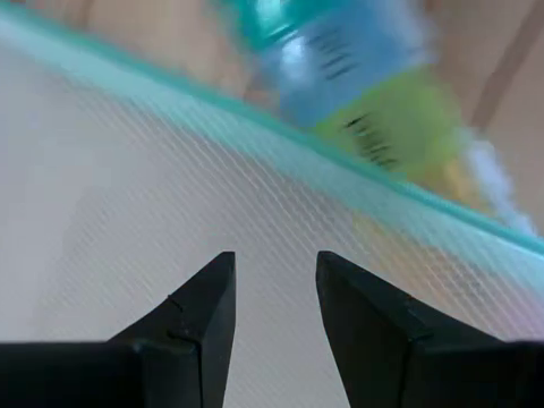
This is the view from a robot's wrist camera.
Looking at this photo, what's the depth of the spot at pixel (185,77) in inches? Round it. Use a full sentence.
The spot at pixel (185,77) sits 6 inches from the camera.
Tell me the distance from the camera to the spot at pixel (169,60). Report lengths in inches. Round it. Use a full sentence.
From where the picture was taken, the spot at pixel (169,60) is about 6 inches away.
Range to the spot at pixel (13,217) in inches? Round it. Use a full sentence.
The range from the camera to the spot at pixel (13,217) is 6 inches.
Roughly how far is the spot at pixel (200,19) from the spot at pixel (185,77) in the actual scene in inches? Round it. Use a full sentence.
The spot at pixel (185,77) lies at a distance from the spot at pixel (200,19) of about 1 inch.
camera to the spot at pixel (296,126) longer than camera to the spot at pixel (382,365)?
Yes.
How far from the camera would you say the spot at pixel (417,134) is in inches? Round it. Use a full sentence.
From the lens, the spot at pixel (417,134) is about 6 inches away.
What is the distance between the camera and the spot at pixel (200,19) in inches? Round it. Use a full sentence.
The spot at pixel (200,19) appears at a camera distance of 6 inches.
